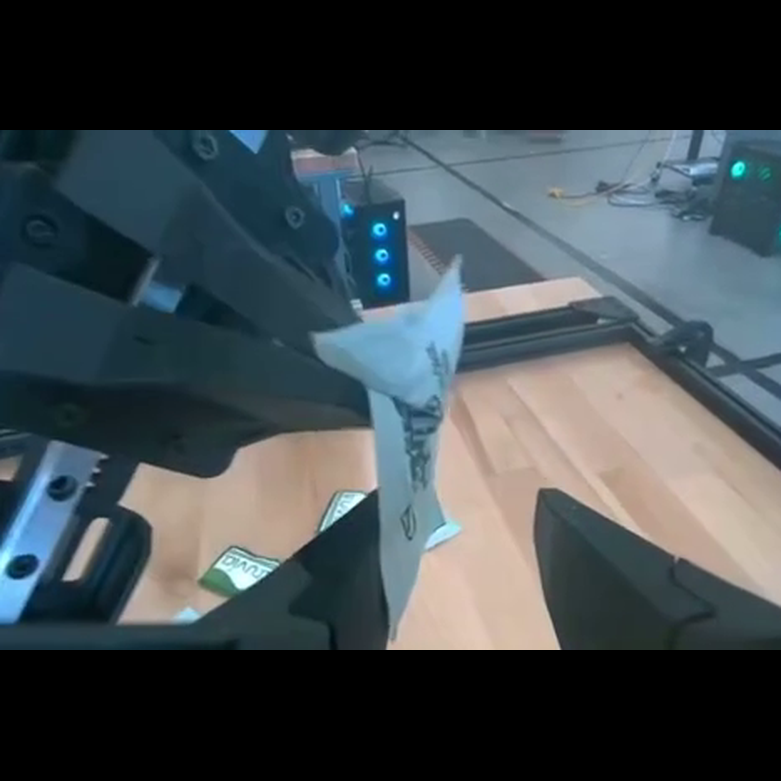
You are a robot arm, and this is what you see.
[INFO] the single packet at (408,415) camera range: 3.5 in
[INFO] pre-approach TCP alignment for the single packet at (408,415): Left by 0.5 in and up by 1.1 in
